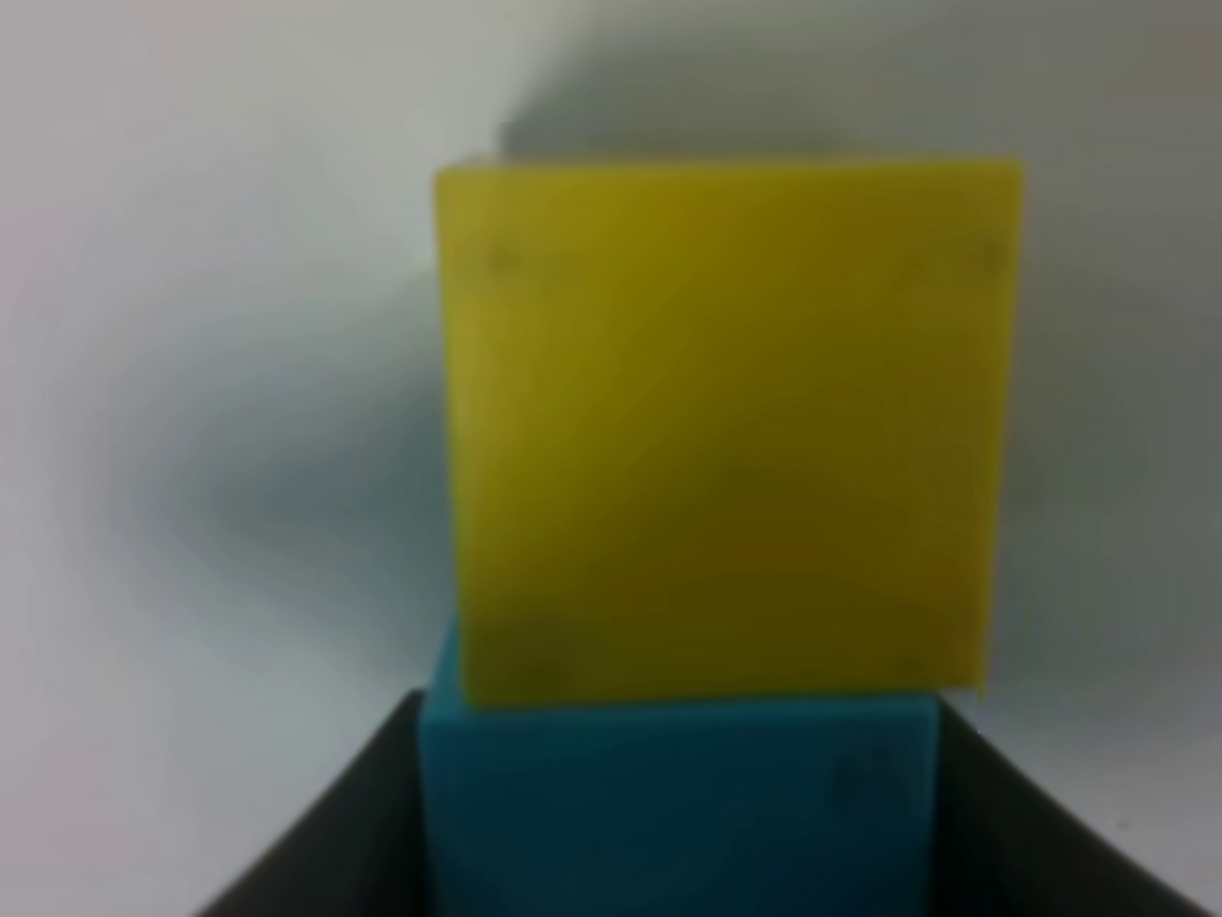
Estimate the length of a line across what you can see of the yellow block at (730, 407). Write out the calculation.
Physical size ≈ 4.5 cm
Edge pixels: (728, 164), (734, 695)
Size in pixels = √((734 - 728)² + (695 - 164)²) = 531 px
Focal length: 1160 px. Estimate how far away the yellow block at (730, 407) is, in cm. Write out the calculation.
Distance = focal length · physical size / size in pixels = 1160 · 4.5 / 531 = 9.8 cm
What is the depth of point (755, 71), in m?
0.121
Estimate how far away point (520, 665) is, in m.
0.101
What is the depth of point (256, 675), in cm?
14.9
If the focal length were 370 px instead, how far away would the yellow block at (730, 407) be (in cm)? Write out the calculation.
Distance = focal length · physical size / size in pixels = 370 · 4.5 / 531 = 3.1 cm
